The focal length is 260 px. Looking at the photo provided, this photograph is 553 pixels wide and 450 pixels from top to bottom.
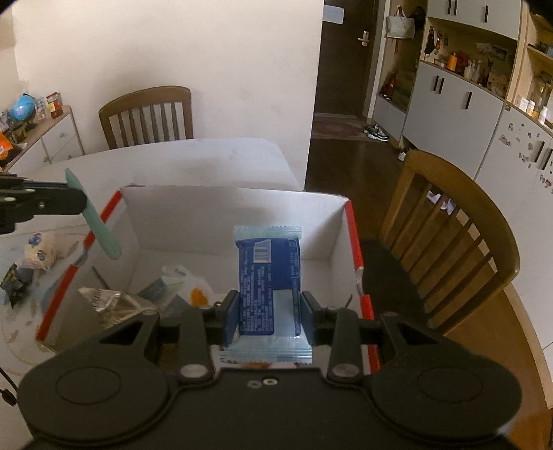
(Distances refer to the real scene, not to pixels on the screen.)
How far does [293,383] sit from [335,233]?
0.880 ft

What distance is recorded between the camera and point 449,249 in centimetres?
58.3

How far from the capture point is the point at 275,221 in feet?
0.996

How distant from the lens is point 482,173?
128.2cm

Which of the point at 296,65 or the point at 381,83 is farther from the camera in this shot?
the point at 381,83

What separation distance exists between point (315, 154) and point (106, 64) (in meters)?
1.769

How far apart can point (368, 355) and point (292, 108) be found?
4.176 feet

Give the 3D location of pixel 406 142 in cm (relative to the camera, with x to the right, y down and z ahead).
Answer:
(134.9, -94.5, 220.9)

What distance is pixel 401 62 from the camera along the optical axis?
79.45 inches

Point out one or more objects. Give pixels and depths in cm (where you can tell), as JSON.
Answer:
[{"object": "blue snack packet", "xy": [268, 277], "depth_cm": 15.2}, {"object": "dark wrapper", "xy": [16, 282]}, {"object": "crumpled silver wrapper", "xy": [107, 301], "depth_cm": 18.6}, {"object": "white bag", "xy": [180, 277], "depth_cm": 26.7}]

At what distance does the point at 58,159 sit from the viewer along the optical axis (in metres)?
0.898

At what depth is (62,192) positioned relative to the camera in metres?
0.129

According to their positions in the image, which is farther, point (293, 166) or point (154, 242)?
point (293, 166)

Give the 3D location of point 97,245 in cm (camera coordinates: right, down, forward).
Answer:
(-19.0, 0.9, 23.4)

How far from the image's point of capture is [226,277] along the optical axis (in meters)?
0.325

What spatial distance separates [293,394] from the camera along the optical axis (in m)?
0.049

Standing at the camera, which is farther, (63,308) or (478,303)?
(478,303)

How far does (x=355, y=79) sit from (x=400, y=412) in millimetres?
3230
